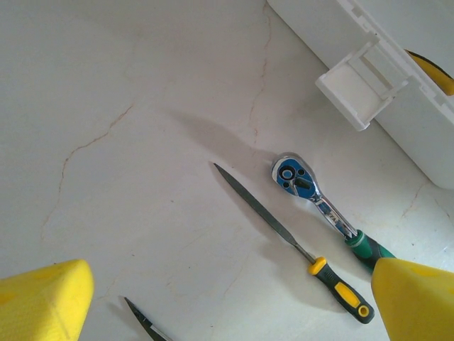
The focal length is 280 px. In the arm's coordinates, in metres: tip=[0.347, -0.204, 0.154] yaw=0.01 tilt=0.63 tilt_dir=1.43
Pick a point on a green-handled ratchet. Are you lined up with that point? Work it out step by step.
Green-handled ratchet: at (311, 195)
Spot straight below the gripper: (214, 242)
Gap right in the image ≈ 0.076 m
Gap up in the image ≈ 0.036 m
Image right, in the arm's axes = (cos(yaw), sin(yaw)) = (cos(0.01), sin(0.01)) = (1.000, 0.010)
Image up, in the arm's axes = (-sin(yaw), cos(yaw)) = (-0.010, 1.000)
Move = gap right * image right + gap up * image up = 0.076 * (1.000, 0.010) + 0.036 * (-0.010, 1.000) = (0.076, 0.037) m
Target = tip + move = (0.347, -0.204) + (0.076, 0.037) = (0.423, -0.167) m
Length of the move = sqrt(0.076^2 + 0.037^2) = 0.085 m
Lined up (within 0.02 m)? 0.085 >= 0.02, so no
